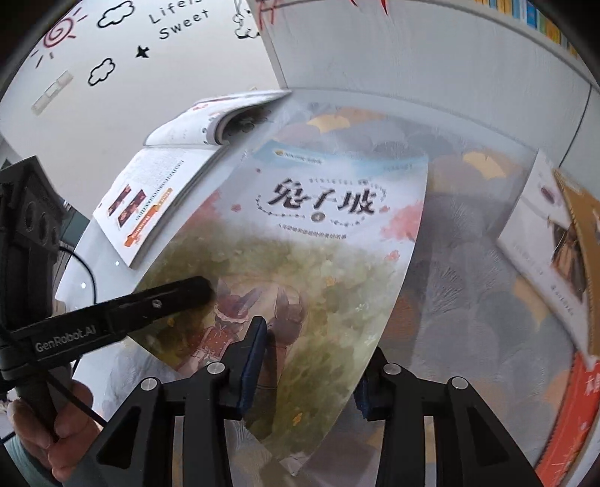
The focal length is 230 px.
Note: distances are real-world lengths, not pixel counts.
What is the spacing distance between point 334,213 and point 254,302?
0.08 m

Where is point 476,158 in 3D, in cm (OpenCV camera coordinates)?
(18.4, -11.1, 17.4)

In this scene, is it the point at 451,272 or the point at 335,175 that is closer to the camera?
the point at 451,272

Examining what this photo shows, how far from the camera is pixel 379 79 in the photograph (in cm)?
23.6

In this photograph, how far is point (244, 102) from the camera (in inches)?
11.74

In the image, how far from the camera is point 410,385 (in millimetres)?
63

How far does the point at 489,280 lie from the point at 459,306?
0.03 meters

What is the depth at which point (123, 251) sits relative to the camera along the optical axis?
0.23 meters

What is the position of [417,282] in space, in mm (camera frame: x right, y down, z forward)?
(74, 12, 135)

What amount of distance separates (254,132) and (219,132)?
0.05 metres

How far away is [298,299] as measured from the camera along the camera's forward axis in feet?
0.40

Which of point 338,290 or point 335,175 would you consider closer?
point 338,290

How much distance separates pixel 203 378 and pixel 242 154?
252mm

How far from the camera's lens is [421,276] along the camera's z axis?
0.14 metres

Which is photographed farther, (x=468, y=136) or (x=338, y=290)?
(x=468, y=136)

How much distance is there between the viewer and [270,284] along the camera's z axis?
0.13 m

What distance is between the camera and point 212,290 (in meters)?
0.14

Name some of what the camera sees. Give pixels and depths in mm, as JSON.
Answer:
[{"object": "patterned mat", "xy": [469, 285], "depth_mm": 125}, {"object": "picture book", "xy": [319, 255], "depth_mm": 136}]
